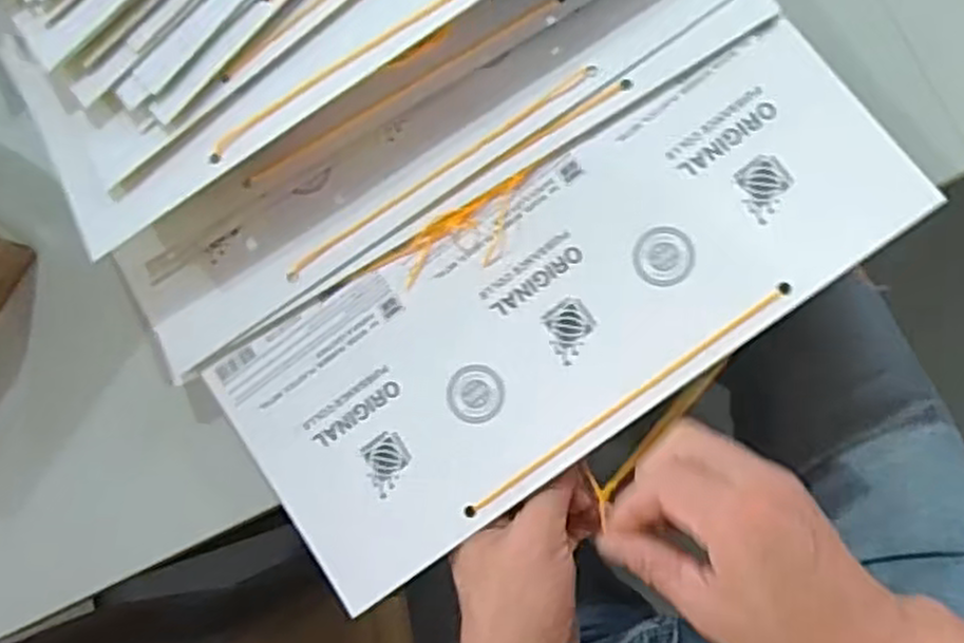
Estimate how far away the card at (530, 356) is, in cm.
37.5
